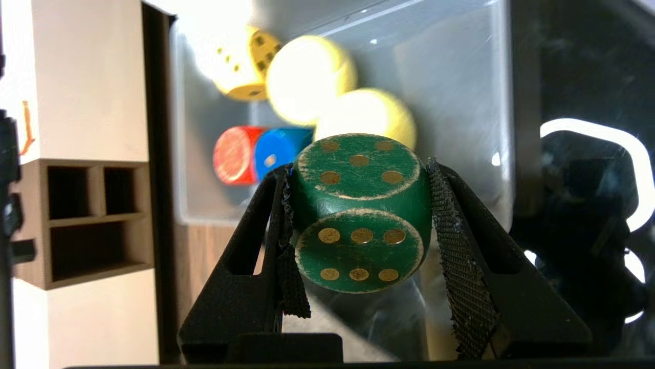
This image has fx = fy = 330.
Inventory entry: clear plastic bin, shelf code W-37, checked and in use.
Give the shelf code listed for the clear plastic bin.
The shelf code is W-37.
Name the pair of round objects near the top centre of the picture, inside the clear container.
yellow balls
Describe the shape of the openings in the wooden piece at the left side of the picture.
The openings are rectangular.
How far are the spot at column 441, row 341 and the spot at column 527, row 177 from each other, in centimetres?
12.3 cm.
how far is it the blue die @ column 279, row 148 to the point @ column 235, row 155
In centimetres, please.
5.2 cm.
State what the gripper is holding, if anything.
a green die with gold dots
